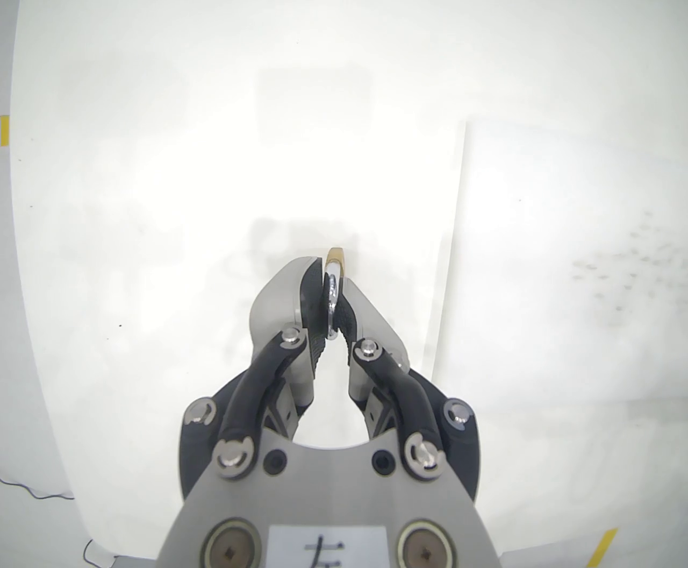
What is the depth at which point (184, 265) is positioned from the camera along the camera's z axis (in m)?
0.17

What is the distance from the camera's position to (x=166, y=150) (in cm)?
15.2

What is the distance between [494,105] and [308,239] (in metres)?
0.14

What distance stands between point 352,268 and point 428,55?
13.8 centimetres

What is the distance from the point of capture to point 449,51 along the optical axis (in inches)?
5.82

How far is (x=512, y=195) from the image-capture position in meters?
0.17

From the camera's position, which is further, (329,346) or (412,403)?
(329,346)

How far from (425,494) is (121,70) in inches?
9.68

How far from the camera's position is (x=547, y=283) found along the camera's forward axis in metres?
0.18

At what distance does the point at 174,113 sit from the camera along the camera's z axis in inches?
5.84

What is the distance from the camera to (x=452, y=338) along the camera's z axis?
18.5 centimetres

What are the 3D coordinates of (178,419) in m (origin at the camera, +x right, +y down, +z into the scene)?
(-0.119, 0.103, 0.190)

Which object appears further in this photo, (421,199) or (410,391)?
(421,199)

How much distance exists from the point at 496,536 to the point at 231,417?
0.34m

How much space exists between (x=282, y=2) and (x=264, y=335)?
0.19 metres

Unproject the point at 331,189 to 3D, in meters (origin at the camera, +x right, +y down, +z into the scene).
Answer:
(-0.002, -0.060, 0.162)

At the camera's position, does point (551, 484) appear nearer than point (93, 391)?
No

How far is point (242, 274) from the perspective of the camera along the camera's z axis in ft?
0.56

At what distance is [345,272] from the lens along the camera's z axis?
0.567ft

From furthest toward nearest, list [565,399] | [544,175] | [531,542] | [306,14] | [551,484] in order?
[531,542] > [551,484] > [565,399] > [544,175] > [306,14]

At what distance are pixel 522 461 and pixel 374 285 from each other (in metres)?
0.21

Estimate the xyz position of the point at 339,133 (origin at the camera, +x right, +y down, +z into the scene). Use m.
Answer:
(0.003, -0.092, 0.155)

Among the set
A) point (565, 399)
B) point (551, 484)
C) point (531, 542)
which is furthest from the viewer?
point (531, 542)
